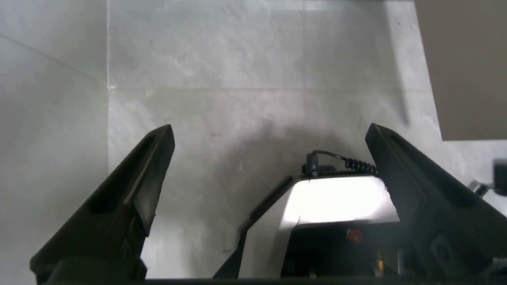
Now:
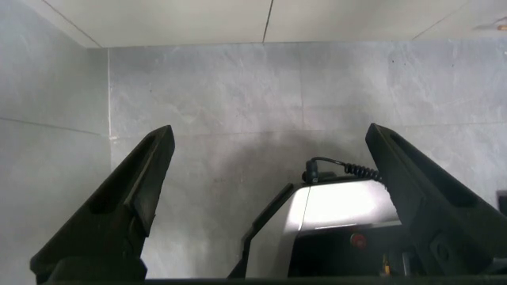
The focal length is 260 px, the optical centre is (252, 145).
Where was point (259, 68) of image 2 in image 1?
[262, 23]
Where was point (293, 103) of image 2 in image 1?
[295, 61]
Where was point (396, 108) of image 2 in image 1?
[399, 73]
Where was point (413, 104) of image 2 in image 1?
[416, 70]
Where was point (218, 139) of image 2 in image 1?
[217, 94]
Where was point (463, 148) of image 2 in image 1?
hidden
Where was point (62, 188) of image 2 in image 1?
[58, 124]
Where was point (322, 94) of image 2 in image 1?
[325, 54]
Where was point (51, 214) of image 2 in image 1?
[45, 147]
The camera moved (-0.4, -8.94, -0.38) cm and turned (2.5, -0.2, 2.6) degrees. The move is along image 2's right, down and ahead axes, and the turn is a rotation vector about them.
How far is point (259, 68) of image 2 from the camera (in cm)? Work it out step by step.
Match in image 1: (262, 23)
Lens distortion: small
Corrected for the turn = (262, 23) rotated by (-2.5, 0.2, -2.6) degrees = (258, 36)
Parallax in y = 36 - 68 = -32 px
Pixels from centre = 36 - 145 = -109 px
Depth = (focal length × move down - pixels from centre × move ahead) / parallax = (260 × (-8.94) - (-109) × (-0.38)) / (-32) = (-2324.4 - 41.42) / (-32) = -2365.82 / (-32) = 73.9 cm
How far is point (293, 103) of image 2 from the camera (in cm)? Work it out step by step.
Match in image 1: (295, 61)
Lens distortion: small
Corrected for the turn = (295, 61) rotated by (-2.5, 0.2, -2.6) degrees = (292, 71)
Parallax in y = 71 - 103 = -32 px
Pixels from centre = 71 - 145 = -74 px
Depth = (focal length × move down - pixels from centre × move ahead) / parallax = (260 × (-8.94) - (-74) × (-0.38)) / (-32) = (-2324.4 - 28.12) / (-32) = -2352.52 / (-32) = 73.5 cm
